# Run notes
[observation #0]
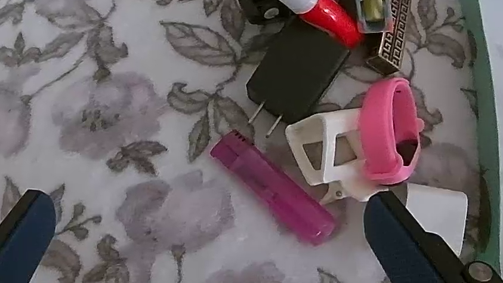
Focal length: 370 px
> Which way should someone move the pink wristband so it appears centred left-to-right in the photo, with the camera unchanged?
left
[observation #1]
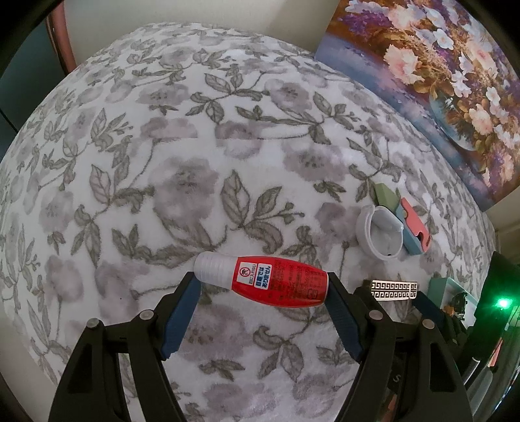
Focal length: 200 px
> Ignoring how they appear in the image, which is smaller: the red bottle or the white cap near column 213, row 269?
white cap
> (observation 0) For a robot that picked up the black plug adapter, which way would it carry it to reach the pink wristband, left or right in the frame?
right
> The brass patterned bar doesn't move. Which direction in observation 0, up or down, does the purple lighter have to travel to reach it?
up
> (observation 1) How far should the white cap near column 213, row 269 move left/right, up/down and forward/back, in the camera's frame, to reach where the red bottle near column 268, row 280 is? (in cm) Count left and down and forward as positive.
-3, 0, 0
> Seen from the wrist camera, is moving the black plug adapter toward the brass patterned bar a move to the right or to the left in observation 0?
right
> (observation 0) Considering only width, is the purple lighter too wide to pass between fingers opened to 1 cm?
yep
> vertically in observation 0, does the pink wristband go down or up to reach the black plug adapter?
up
